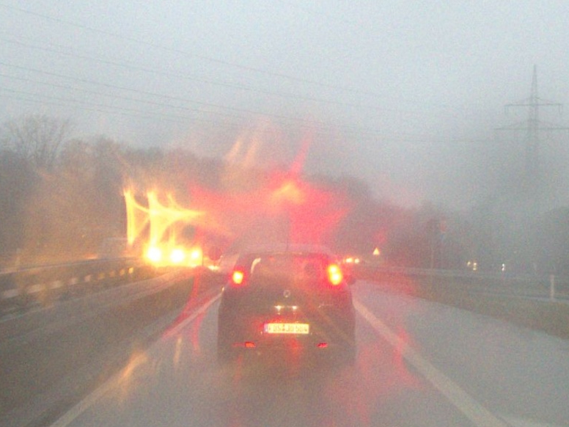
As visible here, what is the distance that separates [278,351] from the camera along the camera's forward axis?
42.1 feet

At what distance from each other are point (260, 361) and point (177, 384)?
3.71 feet

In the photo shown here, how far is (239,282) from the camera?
13.1 m

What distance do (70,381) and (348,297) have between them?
3090mm

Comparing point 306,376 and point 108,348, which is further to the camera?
point 108,348

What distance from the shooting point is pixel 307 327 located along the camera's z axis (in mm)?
12875

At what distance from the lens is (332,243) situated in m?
13.0

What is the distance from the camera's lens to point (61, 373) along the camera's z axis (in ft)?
40.7

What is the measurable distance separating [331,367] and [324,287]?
0.83 meters

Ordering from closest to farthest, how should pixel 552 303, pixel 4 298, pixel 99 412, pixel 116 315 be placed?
pixel 99 412
pixel 4 298
pixel 116 315
pixel 552 303

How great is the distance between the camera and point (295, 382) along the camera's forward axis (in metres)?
12.8

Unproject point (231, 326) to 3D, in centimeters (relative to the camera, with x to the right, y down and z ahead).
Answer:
(-58, 118, 1292)

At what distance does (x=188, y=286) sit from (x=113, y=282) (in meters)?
8.26

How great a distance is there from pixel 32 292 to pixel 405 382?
4.68 metres

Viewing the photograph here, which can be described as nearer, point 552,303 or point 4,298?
point 4,298

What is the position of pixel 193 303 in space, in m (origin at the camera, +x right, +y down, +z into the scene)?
(-0.98, 0.93, 12.77)

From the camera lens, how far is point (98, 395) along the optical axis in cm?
1157

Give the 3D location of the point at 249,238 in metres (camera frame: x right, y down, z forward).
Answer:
(-0.38, 0.26, 12.82)

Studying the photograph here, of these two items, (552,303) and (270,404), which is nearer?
(270,404)

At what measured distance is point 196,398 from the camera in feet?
41.7

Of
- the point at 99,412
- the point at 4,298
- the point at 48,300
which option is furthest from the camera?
the point at 48,300

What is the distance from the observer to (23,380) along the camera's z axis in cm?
1111

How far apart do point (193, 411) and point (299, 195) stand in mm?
2511
